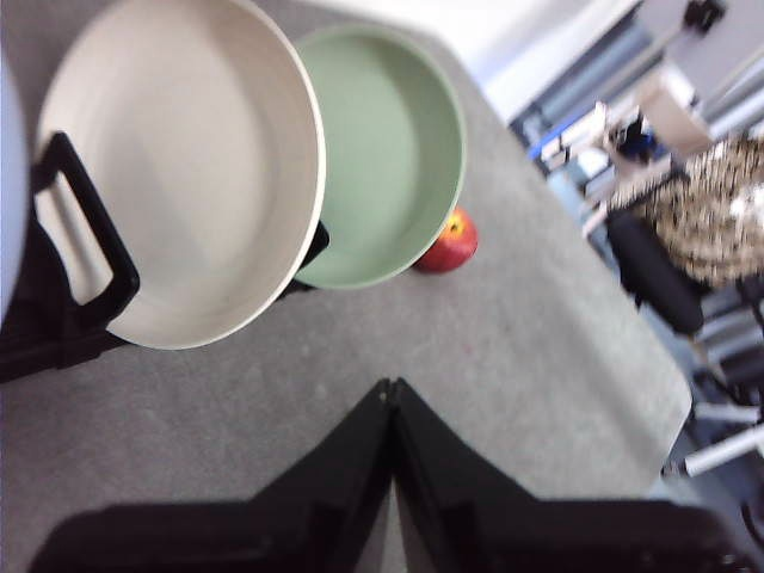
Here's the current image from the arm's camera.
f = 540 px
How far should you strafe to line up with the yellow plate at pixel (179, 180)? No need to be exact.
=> left by 13 centimetres
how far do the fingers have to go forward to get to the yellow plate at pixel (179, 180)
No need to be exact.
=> 22 centimetres
